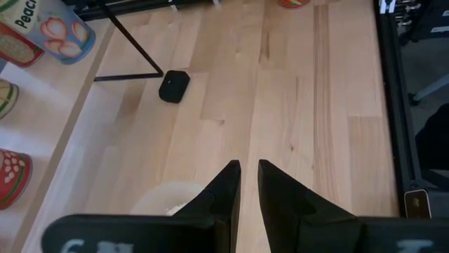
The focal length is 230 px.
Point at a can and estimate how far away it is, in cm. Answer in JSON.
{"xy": [43, 20], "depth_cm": 27.1}
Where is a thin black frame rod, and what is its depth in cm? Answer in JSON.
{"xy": [150, 74], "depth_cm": 48.4}
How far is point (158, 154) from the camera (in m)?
0.40
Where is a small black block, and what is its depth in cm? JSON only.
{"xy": [175, 83], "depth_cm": 42.4}
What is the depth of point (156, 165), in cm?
39.1
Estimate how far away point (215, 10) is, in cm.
50.5
